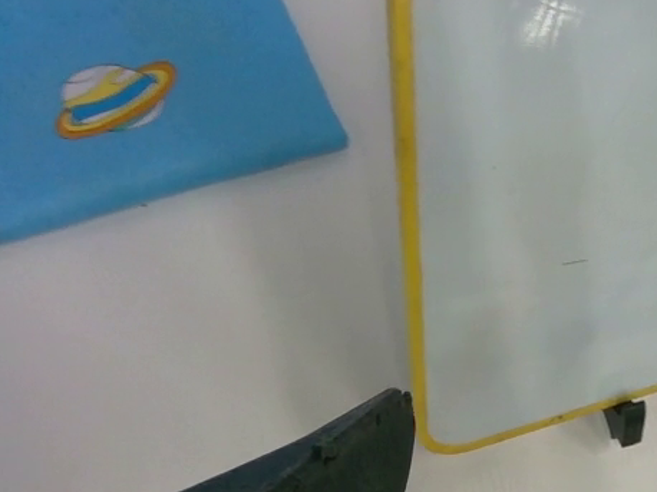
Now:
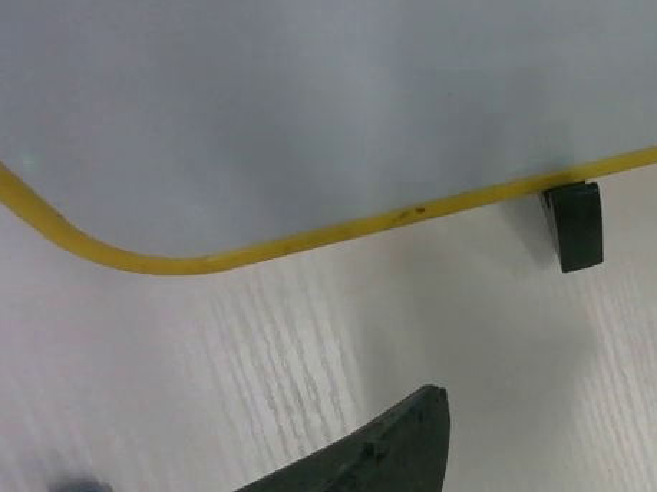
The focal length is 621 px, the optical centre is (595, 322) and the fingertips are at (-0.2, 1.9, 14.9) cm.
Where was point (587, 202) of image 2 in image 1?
[639, 410]
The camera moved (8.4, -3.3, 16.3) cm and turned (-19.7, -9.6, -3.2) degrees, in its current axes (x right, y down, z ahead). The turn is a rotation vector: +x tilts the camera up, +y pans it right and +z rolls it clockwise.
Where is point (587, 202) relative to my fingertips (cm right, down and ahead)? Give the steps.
Same point in image 1: (639, 410)
Lens distortion: small
Corrected for the turn = (639, 410) rotated by (19.7, 9.6, 3.2) degrees = (749, 199)
Shift in x = 749 - 587 = 162 px
Pixels from centre = 749 - 595 = 154 px
Depth = (focal length * move right - pixels from centre * move ahead) / shift = (621 * 8.4 - 154 * 16.3) / 162 = (5216.4 - 2510.2) / 162 = 2706.2 / 162 = 16.7 cm
Right of the camera = (x - centre x) * depth / focal length = (587 - 595) * 16.7 / 621 = -0.2 cm
Down from the camera = (y - centre y) * depth / focal length = (202 - 322) * 16.7 / 621 = -3.2 cm
Offset = (right, down, depth) - fingertips = (-0.2, -3.2, 16.7) - (-0.2, 1.9, 14.9) = (0.0, -5.1, 1.8) cm
Between the fingers? no
